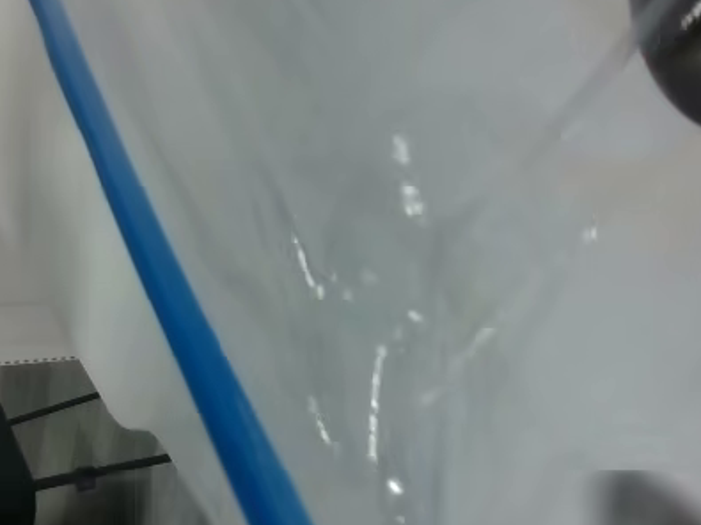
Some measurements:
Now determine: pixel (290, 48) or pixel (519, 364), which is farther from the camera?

Pixel (290, 48).

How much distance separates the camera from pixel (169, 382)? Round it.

51 centimetres.

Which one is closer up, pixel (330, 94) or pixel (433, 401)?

Pixel (433, 401).

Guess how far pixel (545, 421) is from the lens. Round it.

30 centimetres.

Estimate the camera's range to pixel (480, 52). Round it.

33 centimetres.

